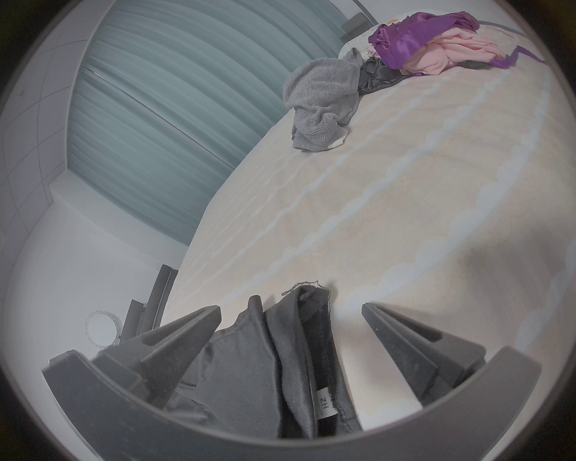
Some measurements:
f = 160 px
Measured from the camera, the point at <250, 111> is 1105 mm away.
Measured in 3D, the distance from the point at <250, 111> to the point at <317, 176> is 1344 mm.
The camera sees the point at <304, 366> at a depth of 85 mm.
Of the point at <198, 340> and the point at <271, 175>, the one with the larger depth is the point at <271, 175>.
